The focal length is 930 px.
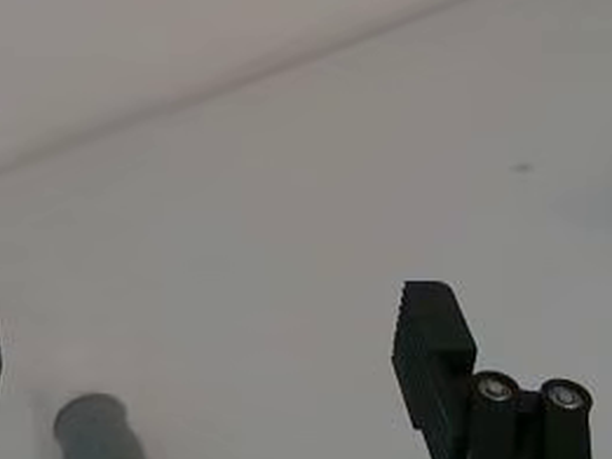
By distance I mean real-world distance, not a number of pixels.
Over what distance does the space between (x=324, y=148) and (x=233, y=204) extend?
57 mm

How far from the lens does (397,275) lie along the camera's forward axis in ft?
1.138

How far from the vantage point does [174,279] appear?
0.347 meters

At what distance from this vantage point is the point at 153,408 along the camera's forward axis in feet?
0.970

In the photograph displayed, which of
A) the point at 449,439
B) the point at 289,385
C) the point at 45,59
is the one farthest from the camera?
the point at 45,59

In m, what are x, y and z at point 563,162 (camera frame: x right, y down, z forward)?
(0.105, -0.028, 0.401)

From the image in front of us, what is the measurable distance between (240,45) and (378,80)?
0.231 feet

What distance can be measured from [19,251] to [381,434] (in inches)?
6.52

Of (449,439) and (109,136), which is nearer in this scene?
(449,439)

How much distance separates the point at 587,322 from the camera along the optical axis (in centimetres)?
32.6

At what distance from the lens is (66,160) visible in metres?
0.416

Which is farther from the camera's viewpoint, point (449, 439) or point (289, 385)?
point (289, 385)

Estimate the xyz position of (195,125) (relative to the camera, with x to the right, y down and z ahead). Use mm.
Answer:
(-53, -50, 438)

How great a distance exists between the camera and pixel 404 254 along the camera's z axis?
14.05 inches

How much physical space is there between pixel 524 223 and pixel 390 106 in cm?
10.4

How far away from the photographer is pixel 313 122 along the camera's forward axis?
0.435 meters

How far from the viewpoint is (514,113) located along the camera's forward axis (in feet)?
1.422

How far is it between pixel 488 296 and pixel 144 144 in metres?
0.176

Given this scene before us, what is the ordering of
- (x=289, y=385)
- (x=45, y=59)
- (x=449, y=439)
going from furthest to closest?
(x=45, y=59) > (x=289, y=385) > (x=449, y=439)

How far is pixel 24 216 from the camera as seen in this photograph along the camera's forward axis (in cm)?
38.2

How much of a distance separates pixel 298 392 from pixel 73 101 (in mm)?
194

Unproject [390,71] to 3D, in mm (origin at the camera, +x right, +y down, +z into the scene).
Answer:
(41, -80, 473)
